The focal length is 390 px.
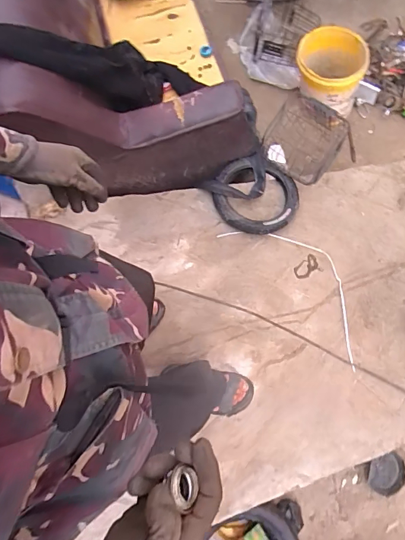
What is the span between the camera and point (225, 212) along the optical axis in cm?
147.2

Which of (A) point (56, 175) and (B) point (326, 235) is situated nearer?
(A) point (56, 175)

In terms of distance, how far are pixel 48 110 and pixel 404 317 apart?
1388mm

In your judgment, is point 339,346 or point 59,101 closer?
point 59,101

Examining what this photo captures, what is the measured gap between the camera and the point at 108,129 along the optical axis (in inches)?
52.43

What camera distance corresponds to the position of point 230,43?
1950mm

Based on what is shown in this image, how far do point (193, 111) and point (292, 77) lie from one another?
0.708 meters

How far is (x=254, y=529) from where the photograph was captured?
1398mm

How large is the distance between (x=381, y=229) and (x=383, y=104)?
67.4cm

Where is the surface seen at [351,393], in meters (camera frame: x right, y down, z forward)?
(0.513, 0.401, 1.316)

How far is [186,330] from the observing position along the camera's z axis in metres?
1.404

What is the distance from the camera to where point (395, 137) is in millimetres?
1677

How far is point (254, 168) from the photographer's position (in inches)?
60.83

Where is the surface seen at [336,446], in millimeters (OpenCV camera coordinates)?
(432, 534, 1257)

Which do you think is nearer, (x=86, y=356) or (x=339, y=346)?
(x=86, y=356)

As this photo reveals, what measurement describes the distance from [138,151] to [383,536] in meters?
1.539

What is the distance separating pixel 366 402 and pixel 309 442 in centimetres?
23.6

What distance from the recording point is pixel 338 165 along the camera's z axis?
69.30 inches

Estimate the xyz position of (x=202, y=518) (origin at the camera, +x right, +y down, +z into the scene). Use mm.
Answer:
(10, 222, 413)

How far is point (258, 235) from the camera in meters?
1.484

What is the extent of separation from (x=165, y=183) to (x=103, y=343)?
1.178 metres

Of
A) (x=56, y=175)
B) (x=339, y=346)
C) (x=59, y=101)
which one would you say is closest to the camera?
(x=56, y=175)

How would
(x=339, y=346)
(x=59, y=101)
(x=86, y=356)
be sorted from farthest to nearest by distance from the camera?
(x=339, y=346)
(x=59, y=101)
(x=86, y=356)
